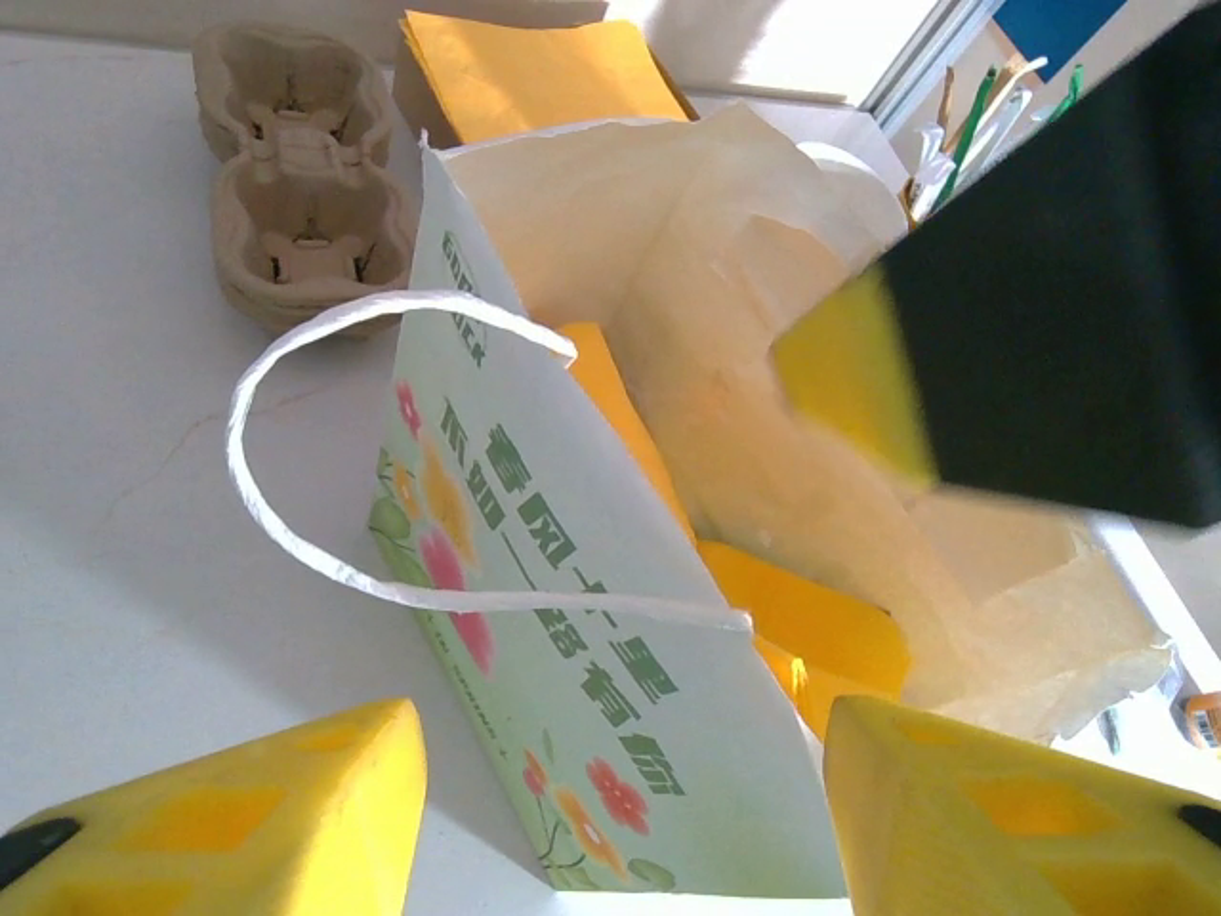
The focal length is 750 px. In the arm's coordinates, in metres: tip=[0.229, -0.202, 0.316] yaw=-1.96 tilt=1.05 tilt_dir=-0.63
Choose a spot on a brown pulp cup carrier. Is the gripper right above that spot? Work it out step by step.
Brown pulp cup carrier: pixel (311, 220)
Where the gripper would land: (365, 868)
Error right in the image ≈ -0.089 m
Error up in the image ≈ 0.329 m
Image right, in the arm's axes = (cos(yaw), sin(yaw)) = (cos(-1.96), sin(-1.96)) = (-0.379, -0.925)
Image up, in the arm's axes = (-sin(yaw), cos(yaw)) = (0.925, -0.379)
Move = error right × image right + error up × image up = -0.089 × (-0.379, -0.925) + 0.329 × (0.925, -0.379) = (0.338, -0.042) m
New position = tip + move = (0.229, -0.202) + (0.338, -0.042) = (0.567, -0.244) m
Distance to move = √(0.338² + (-0.042)²) = 0.341 m
Lined up (within 0.02 m)? 0.341 ≥ 0.02, so no
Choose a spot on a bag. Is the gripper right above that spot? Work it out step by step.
Bag: pixel (651, 752)
Where the gripper would land: (365, 868)
Error right in the image ≈ 0.054 m
Error up in the image ≈ 0.020 m
Image right, in the arm's axes = (cos(yaw), sin(yaw)) = (cos(-1.96), sin(-1.96)) = (-0.379, -0.925)
Image up, in the arm's axes = (-sin(yaw), cos(yaw)) = (0.925, -0.379)
Move = error right × image right + error up × image up = 0.054 × (-0.379, -0.925) + 0.020 × (0.925, -0.379) = (-0.002, -0.058) m
New position = tip + move = (0.229, -0.202) + (-0.002, -0.058) = (0.227, -0.260) m
Distance to move = √((-0.002)² + (-0.058)²) = 0.058 m
Lined up (within 0.02 m)? 0.058 ≥ 0.02, so no
